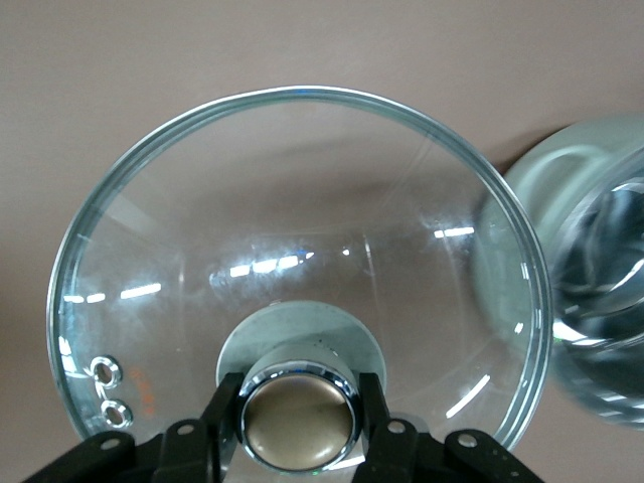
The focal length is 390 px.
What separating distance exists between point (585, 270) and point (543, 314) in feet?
0.729

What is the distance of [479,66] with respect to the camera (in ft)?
1.159

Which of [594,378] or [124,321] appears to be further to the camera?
[594,378]

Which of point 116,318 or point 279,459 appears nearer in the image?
point 279,459

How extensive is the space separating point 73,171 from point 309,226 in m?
0.235

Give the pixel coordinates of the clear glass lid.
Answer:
(303, 222)

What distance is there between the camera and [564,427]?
465mm

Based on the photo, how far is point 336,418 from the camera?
0.132 m

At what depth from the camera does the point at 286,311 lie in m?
0.156

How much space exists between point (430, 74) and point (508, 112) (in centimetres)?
8.3

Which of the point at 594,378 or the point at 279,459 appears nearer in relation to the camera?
the point at 279,459

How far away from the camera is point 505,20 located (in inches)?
13.51

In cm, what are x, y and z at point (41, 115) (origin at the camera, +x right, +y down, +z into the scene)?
(-26.1, -12.1, 35.6)

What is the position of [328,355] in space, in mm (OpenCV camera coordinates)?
(1, 40, 143)

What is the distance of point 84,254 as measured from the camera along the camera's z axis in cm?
18.4

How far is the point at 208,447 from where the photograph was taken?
0.107 meters

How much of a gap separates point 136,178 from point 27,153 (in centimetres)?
22.8

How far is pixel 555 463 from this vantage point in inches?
18.86
